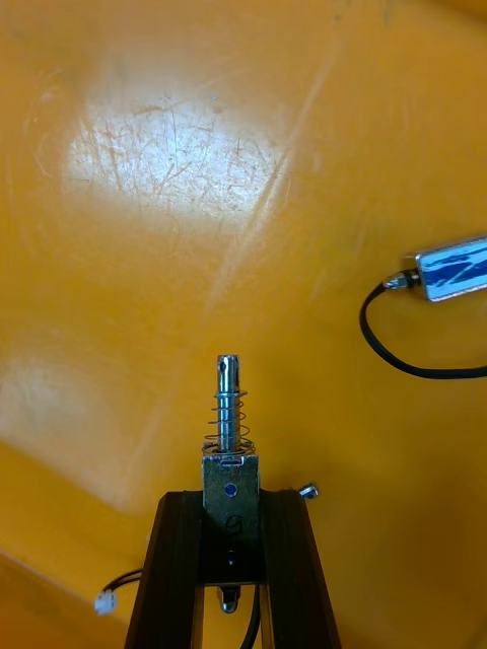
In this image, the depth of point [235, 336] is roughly 150 millimetres.
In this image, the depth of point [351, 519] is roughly 154 millimetres.
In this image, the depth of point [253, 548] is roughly 95 millimetres.
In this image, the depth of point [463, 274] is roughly 122 millimetres.
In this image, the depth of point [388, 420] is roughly 146 millimetres.
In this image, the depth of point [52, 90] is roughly 146 millimetres.
